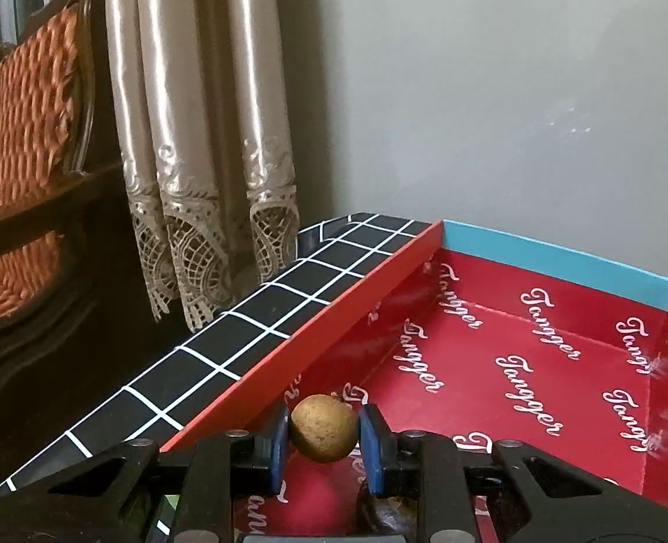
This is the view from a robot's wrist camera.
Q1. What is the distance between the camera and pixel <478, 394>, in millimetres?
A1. approx. 216 mm

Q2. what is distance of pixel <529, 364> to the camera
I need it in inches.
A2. approx. 9.3 in

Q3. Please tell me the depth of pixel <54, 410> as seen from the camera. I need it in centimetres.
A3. approx. 50.7 cm

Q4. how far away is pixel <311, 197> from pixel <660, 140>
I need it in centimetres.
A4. approx. 42.6 cm

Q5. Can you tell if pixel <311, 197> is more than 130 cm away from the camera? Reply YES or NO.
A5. NO

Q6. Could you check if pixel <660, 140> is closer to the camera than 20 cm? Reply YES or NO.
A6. NO

